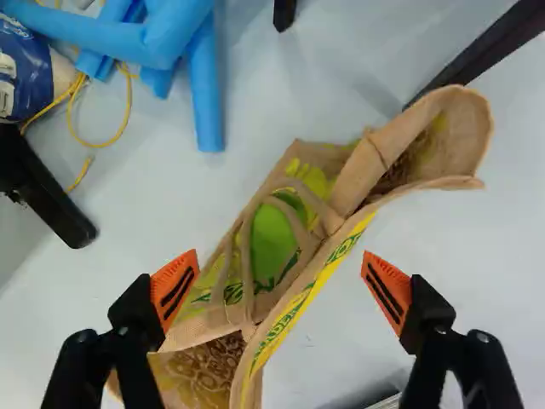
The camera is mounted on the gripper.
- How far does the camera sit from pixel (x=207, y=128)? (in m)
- approximately 0.420 m
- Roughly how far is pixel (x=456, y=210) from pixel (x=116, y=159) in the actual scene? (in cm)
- approximately 83.0 cm
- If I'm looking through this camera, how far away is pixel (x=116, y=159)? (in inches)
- approximately 19.4 in
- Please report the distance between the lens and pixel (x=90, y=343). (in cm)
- approximately 9.9 cm
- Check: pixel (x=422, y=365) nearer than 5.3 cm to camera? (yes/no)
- no
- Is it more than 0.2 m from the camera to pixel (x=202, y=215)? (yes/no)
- yes
